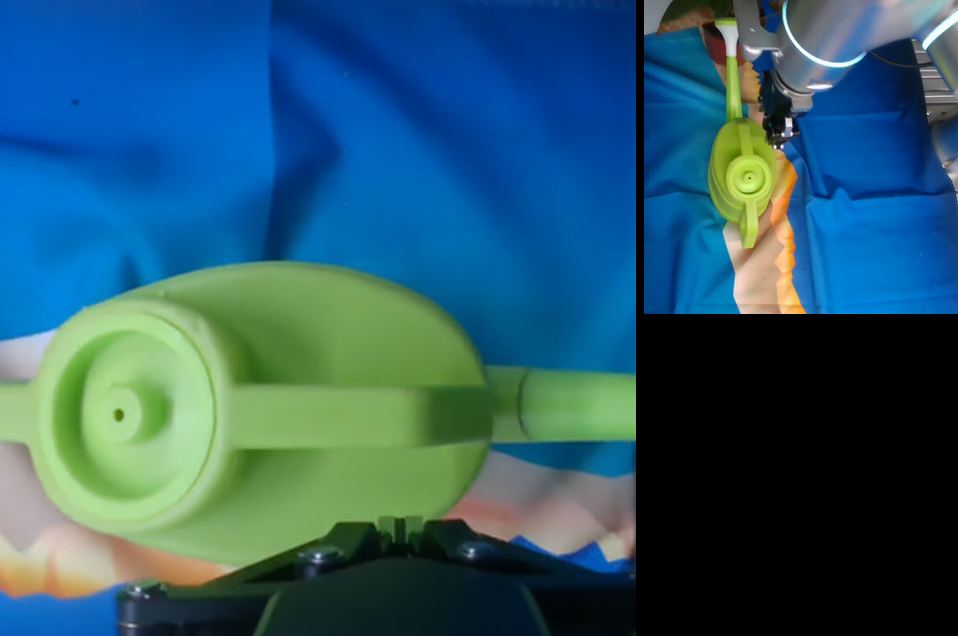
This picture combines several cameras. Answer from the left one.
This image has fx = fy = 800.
camera to the surface at (x=449, y=351) distance pls
A. 63.6 centimeters
B. 29.1 centimeters
B.
What's the straight distance from the whole can seen at (x=269, y=416) over to the surface at (x=16, y=167)?
A. 24.1 centimeters
B. 36.4 centimeters
C. 15.9 centimeters
A.
what is distance of the whole can seen at (x=269, y=416) to the camera
A. 42.2 centimeters
B. 26.0 centimeters
B.
